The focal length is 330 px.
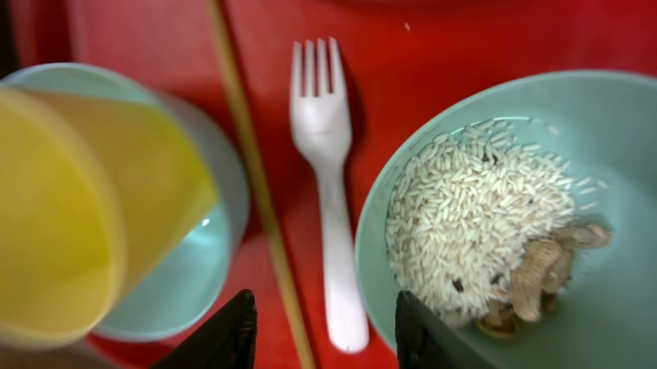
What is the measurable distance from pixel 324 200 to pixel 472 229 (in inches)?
2.55

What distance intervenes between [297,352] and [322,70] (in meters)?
0.157

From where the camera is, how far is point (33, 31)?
0.156 metres

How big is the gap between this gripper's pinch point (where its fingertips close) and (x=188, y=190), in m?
0.057

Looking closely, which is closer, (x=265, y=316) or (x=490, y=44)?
(x=490, y=44)

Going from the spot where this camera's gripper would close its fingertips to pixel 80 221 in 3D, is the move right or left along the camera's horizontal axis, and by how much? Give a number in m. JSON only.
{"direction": "left", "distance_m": 0.063}

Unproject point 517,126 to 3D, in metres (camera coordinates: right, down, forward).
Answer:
(0.070, -0.021, 0.121)

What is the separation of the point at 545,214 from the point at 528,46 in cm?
6.6

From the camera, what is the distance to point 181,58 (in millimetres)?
157

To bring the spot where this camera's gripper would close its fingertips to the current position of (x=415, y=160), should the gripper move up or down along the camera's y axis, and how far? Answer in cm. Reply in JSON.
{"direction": "up", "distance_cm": 4.4}

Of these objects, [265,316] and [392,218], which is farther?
[265,316]

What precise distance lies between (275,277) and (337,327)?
4.2 cm

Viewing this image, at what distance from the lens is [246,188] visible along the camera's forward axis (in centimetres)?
16.2

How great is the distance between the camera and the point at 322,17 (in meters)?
0.139

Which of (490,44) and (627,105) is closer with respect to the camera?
(627,105)

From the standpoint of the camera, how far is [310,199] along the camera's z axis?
0.540ft

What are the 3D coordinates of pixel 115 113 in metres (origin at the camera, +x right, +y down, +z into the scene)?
(-0.062, -0.021, 0.097)

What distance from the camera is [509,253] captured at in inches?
5.27

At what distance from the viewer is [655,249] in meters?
0.126

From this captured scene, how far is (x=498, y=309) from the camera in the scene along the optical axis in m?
0.138

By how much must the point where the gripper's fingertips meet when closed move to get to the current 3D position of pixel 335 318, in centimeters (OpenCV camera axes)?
(0.5, 3.6, 8.0)

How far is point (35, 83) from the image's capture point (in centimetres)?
12.5

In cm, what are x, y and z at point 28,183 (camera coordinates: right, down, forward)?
(-7.8, 0.0, 8.7)

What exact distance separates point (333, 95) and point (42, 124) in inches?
3.80

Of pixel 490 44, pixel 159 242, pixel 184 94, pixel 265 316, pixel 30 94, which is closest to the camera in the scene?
pixel 30 94

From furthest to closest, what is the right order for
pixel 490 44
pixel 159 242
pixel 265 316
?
pixel 265 316 → pixel 490 44 → pixel 159 242

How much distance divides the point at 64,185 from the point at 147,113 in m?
0.034
